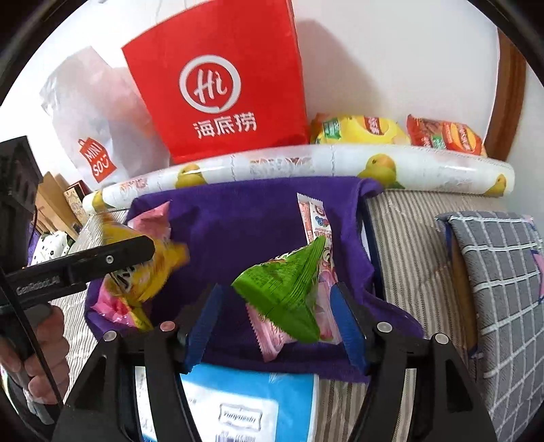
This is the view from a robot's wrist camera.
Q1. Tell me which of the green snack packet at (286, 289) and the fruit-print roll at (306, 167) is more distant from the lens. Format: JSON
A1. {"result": "fruit-print roll"}

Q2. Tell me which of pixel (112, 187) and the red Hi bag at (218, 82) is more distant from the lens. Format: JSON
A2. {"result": "pixel (112, 187)"}

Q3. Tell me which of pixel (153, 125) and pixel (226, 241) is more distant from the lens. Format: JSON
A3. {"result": "pixel (153, 125)"}

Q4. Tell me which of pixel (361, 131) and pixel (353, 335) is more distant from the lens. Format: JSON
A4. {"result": "pixel (361, 131)"}

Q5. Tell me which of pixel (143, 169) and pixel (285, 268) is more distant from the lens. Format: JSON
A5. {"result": "pixel (143, 169)"}

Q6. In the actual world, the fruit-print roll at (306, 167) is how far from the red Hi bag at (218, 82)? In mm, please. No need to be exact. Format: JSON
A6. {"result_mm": 156}

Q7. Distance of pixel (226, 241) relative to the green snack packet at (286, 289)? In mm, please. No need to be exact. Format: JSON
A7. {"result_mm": 137}

